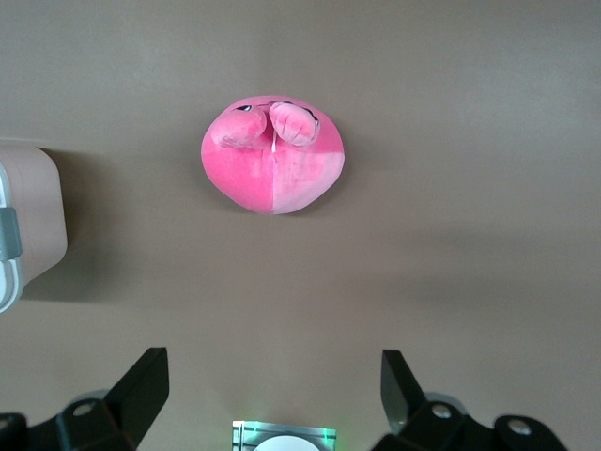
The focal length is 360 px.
Gripper aimed at the toy at (272,152), within 2 inches? Write 1 for yes and 0 for no.
0
The lid at (11,249) sideways from the fingers: how far? A rough figure will do.
13 inches left
What is the depth gap between the gripper fingertips and the toy at (272,152), along the approach direction only? A rough figure will do.
10 inches
How far should the end effector advance along its axis to be level with the lid at (11,249)? A rough figure will do.
11 inches
